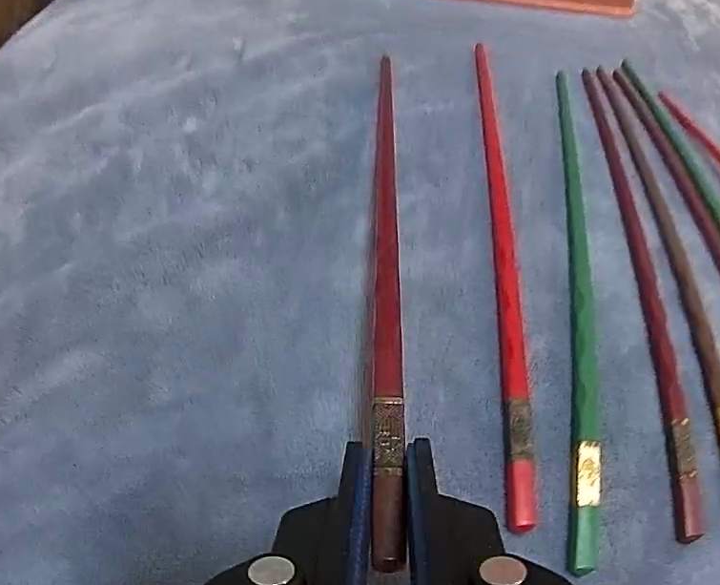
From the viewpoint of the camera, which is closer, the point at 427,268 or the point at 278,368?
the point at 278,368

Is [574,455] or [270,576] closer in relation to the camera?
[270,576]

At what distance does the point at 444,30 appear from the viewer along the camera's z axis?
0.300 meters

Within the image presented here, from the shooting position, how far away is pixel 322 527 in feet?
0.308

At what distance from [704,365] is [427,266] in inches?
4.24

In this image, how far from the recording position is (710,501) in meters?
0.157

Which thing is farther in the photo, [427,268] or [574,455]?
[427,268]

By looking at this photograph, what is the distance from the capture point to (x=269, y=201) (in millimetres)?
214

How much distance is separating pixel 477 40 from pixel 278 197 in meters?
0.160

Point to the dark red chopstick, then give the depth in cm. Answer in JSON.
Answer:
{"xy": [386, 267], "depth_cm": 19.5}

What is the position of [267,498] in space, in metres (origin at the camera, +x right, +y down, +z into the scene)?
(-0.026, 0.057, 0.154)

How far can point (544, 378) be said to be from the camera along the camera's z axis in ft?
0.592

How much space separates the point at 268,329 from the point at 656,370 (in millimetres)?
132

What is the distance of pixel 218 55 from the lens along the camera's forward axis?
0.886 ft

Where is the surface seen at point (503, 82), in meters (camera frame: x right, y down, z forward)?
(0.070, -0.105, 0.273)

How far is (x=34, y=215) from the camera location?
0.674 feet

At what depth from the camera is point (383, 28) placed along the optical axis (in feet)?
0.965

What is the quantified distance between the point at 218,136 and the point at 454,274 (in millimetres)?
113
